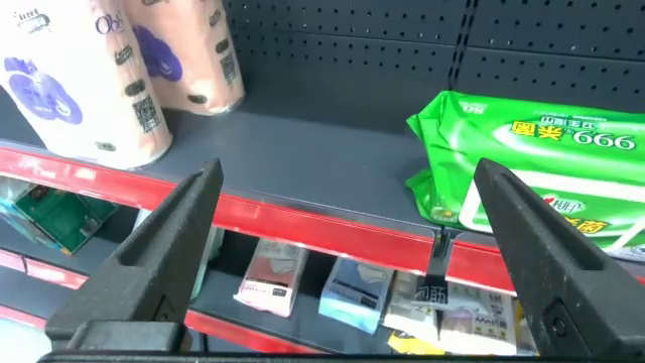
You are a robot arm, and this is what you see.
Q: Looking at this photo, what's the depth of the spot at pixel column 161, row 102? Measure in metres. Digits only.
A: 0.447
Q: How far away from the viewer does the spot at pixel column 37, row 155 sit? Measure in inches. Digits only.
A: 16.5
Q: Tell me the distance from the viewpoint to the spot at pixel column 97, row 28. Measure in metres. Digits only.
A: 0.282
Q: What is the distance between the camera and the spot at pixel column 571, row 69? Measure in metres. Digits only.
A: 0.437
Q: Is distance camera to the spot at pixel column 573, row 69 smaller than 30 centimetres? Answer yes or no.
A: no
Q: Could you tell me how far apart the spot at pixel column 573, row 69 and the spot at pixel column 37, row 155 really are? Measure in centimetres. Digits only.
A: 69.6
